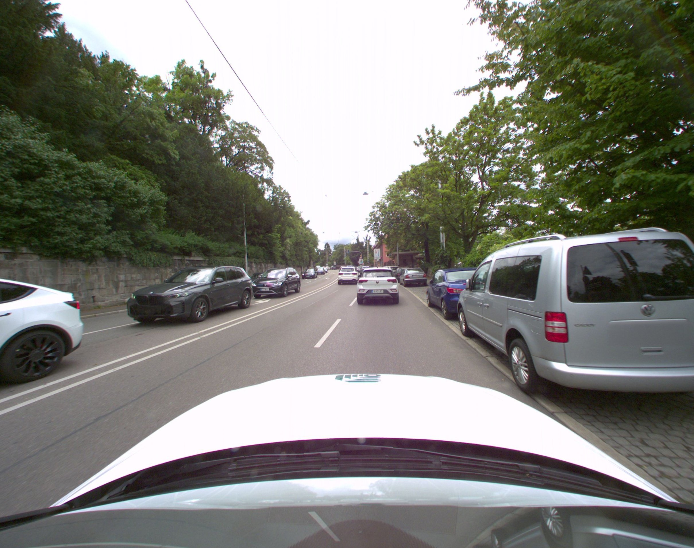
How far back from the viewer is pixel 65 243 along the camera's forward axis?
10631mm

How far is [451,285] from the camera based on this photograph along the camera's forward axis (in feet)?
25.3

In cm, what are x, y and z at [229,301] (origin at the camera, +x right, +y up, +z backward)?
(-425, -98, -1024)

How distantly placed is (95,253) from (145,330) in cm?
663

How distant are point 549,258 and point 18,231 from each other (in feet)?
49.9

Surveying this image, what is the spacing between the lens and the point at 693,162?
4576mm

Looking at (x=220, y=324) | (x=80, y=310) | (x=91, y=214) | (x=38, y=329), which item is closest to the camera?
(x=38, y=329)

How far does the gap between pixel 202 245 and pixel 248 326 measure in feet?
44.8

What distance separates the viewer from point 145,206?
1404 centimetres

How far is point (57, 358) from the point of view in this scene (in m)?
4.45

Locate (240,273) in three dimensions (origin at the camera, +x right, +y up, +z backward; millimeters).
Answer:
(-4395, 12, -11679)

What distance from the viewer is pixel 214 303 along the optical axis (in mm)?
9454

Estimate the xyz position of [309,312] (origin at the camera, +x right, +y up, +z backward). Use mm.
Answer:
(-1322, -1333, -9941)

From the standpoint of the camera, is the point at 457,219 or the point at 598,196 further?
the point at 457,219

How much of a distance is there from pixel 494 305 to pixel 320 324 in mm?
4691

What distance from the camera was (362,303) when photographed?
12.0 m

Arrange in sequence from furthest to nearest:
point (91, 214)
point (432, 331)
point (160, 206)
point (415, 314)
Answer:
point (160, 206) → point (91, 214) → point (415, 314) → point (432, 331)

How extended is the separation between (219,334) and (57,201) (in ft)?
30.0

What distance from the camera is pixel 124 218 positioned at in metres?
13.1

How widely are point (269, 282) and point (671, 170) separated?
1469cm

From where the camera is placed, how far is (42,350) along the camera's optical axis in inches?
168

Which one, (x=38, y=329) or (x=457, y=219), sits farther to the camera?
(x=457, y=219)

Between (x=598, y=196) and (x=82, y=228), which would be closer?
(x=598, y=196)
